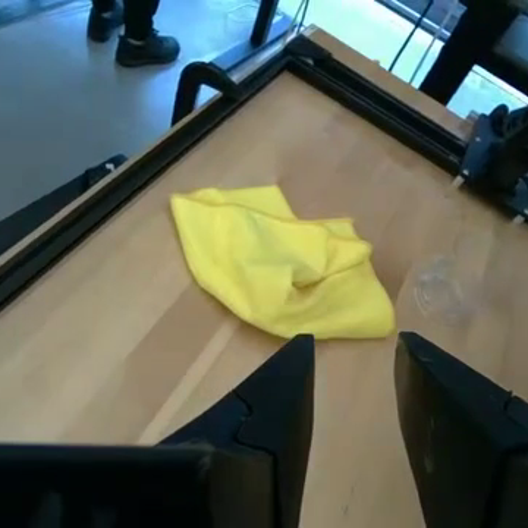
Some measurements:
Input: Tool tip moves 6 inches along its heading. Still short of the cloth seen at 282,266 afterwards?
Output: Yes.
Input: need to line the fingers up with the cloth seen at 282,266, which way, left or right?
Output: Left.
